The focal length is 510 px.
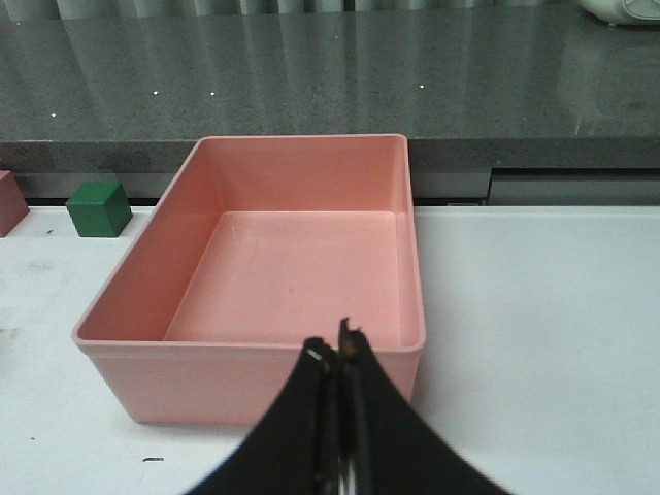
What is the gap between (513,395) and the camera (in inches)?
16.18

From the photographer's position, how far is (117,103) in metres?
0.713

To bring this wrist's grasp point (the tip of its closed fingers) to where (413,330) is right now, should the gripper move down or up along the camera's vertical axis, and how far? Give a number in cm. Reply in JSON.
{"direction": "down", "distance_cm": 3.6}

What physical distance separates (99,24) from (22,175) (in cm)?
53.6

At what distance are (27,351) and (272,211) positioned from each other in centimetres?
29.9

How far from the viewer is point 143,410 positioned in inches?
15.49

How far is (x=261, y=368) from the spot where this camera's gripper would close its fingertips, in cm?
24.1

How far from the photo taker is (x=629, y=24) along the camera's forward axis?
34.22 inches

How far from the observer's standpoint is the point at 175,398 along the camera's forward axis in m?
0.378

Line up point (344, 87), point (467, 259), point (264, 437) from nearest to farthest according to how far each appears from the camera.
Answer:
point (264, 437), point (467, 259), point (344, 87)

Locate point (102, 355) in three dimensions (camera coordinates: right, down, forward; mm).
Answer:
(-152, 81, 348)

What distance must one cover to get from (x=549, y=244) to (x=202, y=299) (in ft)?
1.237

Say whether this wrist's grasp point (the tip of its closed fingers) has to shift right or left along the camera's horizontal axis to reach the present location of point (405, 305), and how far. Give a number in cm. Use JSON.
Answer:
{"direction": "right", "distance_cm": 6.4}

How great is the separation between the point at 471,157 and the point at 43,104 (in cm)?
58.9

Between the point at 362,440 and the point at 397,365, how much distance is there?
26.6cm

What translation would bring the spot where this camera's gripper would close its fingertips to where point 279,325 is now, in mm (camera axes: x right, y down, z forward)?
(-47, 53, 364)

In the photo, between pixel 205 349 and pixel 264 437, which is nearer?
pixel 264 437

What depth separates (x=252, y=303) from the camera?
50.7cm

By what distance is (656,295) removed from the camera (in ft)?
1.612

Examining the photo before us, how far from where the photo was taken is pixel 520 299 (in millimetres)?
496

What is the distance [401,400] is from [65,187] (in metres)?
0.694

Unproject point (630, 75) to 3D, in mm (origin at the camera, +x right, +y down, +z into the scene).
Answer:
(417, -219, 703)

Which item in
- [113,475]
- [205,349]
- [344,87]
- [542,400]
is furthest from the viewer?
[344,87]

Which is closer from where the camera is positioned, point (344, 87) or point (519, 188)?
point (519, 188)

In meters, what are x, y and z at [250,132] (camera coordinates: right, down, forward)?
(-0.094, -0.126, 0.623)

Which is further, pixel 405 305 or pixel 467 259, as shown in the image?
pixel 467 259

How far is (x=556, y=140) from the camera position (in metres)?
0.570
